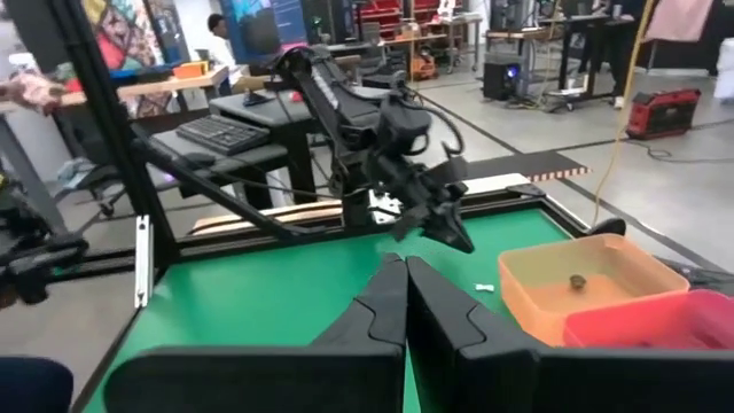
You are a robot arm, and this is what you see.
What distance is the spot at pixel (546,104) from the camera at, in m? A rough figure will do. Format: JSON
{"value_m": 4.4}
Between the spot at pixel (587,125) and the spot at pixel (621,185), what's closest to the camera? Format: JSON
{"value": "spot at pixel (621,185)"}
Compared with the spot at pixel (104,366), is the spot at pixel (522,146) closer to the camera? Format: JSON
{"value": false}
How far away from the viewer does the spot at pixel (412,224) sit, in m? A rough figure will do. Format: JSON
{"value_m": 0.5}
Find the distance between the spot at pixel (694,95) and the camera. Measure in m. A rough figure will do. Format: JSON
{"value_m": 3.2}
